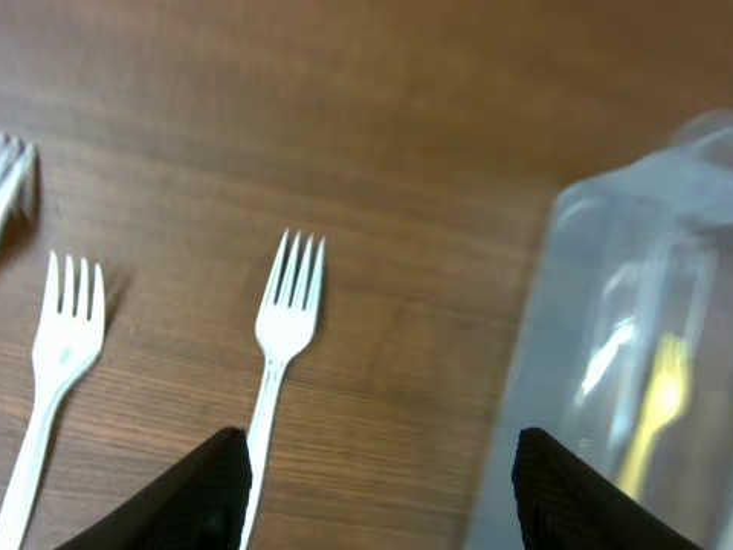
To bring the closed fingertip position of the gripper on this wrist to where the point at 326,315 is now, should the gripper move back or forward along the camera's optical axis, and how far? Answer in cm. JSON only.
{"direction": "forward", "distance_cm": 15.9}

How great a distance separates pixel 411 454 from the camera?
0.263 m

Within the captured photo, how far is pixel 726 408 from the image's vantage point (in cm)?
29.9

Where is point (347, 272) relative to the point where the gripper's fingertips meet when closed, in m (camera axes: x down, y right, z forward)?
(-0.035, -0.012, 0.161)

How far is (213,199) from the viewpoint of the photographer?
0.244 meters

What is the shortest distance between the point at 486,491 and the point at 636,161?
0.685ft

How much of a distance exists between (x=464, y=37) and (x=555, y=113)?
66mm

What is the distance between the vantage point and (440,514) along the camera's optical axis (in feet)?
0.875

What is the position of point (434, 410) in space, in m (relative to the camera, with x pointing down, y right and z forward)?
(0.073, 0.037, 0.265)

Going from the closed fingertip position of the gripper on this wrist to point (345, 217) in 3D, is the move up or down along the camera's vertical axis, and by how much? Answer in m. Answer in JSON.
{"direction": "up", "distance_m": 0.063}

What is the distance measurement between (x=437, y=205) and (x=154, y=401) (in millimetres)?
171

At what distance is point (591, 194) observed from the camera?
280mm

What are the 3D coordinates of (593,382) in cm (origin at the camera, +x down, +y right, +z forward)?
(6.3, 13.2, 28.2)

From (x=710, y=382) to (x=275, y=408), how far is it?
26.3cm

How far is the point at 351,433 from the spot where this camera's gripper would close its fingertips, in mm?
170

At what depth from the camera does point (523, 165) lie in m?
0.272

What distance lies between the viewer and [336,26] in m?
0.253

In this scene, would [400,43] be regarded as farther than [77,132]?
Yes

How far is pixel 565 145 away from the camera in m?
0.277

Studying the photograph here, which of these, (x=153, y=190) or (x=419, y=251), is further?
(x=419, y=251)

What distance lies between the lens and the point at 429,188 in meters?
0.263

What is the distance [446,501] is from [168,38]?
275 mm

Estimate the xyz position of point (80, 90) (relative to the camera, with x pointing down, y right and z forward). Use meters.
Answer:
(-0.085, -0.132, 0.233)

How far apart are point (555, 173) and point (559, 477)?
0.236m

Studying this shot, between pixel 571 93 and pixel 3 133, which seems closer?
pixel 3 133
